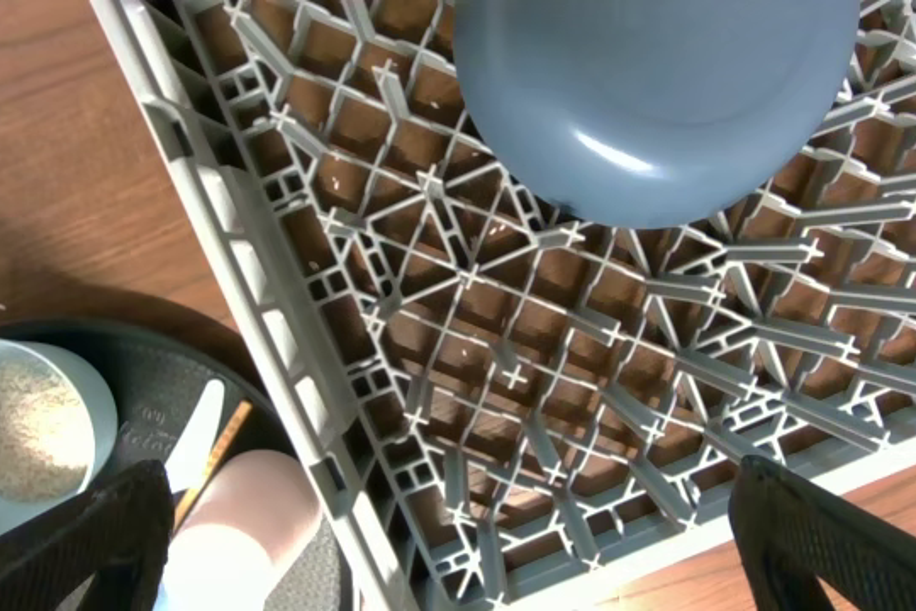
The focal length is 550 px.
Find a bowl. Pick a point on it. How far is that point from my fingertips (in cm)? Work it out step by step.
Where the fingertips would meet: pixel (450, 504), depth ≈ 9.5 cm
Bowl: pixel (647, 102), depth ≈ 24.4 cm
Ahead = object depth - fingertip depth = 24.4 - 9.5 = 14.9 cm
Right of the fingertips ≈ 8.7 cm
Down from the fingertips ≈ -12.4 cm
Distance = √(ahead² + right² + down²) = √(14.9² + 8.7² + (-12.4)²) = 21.2 cm
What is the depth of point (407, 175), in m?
0.35
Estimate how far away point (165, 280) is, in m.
0.36
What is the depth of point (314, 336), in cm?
32.5
